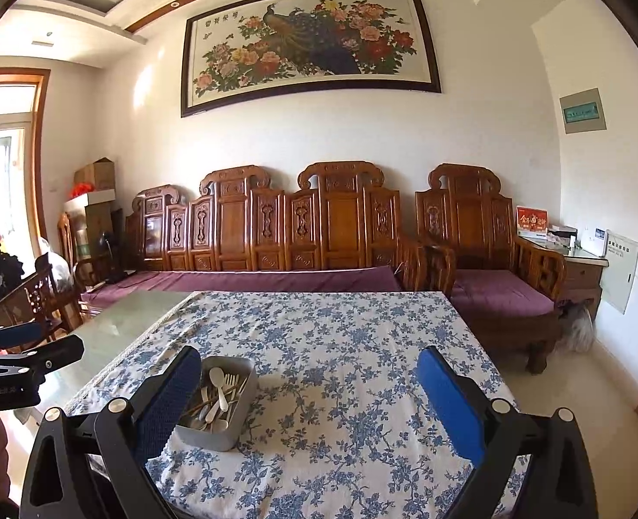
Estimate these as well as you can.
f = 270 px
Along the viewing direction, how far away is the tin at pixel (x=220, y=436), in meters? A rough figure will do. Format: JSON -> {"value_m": 0.33}
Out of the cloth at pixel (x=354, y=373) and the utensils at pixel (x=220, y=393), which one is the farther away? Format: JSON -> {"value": "cloth"}
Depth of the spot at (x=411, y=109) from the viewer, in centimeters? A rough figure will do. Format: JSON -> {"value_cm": 144}
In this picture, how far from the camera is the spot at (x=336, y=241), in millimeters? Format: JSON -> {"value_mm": 1601}
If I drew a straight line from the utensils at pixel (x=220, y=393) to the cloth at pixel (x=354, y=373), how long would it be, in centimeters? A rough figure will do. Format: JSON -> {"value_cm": 29}
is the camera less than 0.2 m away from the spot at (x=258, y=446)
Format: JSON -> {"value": false}
